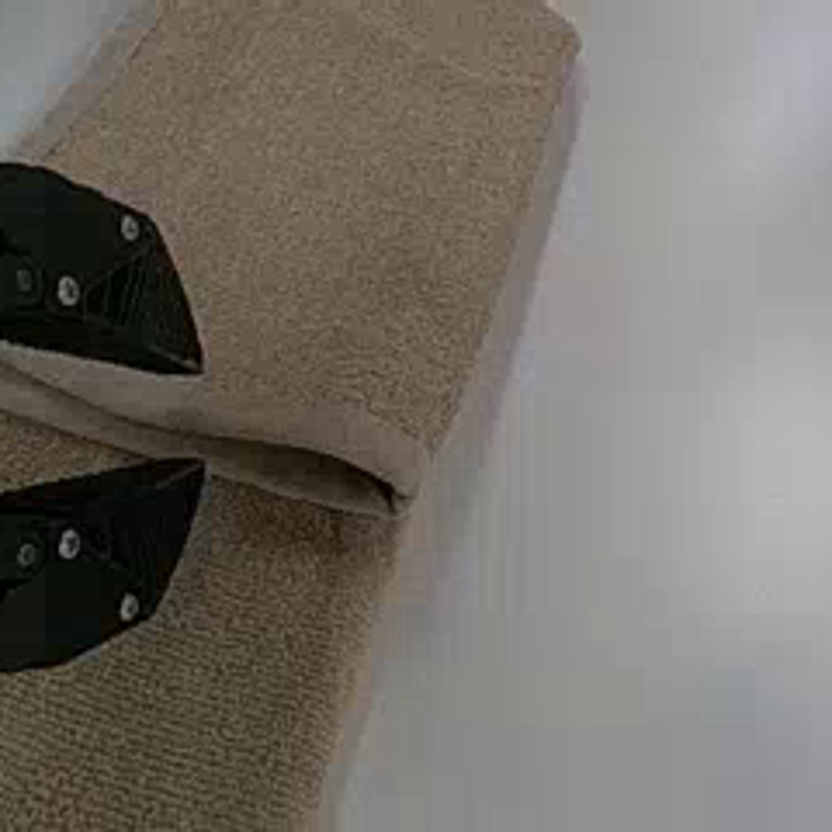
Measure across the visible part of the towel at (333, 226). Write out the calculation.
Real size ≈ 18.1 cm
Endpoints: (42, 137), (499, 278)
Size in pixels = √((499 − 42)² + (278 − 137)²) = 478 px
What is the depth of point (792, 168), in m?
0.42
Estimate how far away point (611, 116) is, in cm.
39.6
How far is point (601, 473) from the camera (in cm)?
28.1
